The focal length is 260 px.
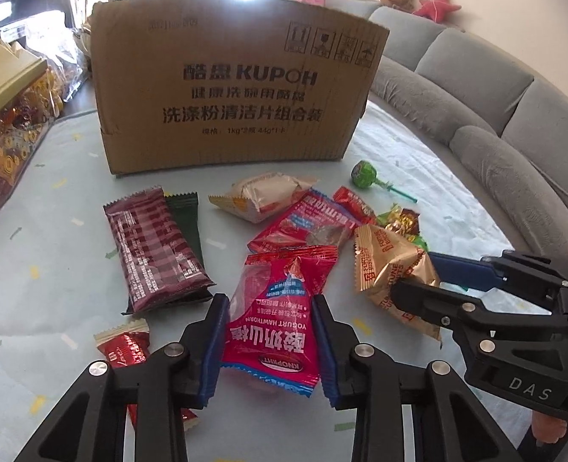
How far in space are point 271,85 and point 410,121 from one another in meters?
0.924

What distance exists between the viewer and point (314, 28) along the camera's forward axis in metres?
0.147

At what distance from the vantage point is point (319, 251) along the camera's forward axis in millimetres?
125

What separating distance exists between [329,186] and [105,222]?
0.192 metres

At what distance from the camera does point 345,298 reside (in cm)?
16.1

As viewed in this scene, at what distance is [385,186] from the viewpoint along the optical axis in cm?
24.6

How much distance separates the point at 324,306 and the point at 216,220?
10.7 cm

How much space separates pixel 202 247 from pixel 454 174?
806 millimetres

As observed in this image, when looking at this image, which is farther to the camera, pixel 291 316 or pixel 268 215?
pixel 268 215

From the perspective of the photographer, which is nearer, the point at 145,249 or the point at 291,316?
the point at 291,316

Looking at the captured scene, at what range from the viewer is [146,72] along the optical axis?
0.135 meters

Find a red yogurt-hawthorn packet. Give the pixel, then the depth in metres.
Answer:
[276, 312], 0.105 metres

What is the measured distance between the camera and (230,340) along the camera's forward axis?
105mm

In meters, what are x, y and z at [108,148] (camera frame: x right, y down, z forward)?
(-0.137, -0.066, 0.165)

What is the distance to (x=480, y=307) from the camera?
0.093 meters

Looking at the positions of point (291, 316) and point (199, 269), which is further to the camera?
point (199, 269)

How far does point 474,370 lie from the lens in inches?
2.64

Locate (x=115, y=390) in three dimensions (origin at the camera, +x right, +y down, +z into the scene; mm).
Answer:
(-51, 49, 57)
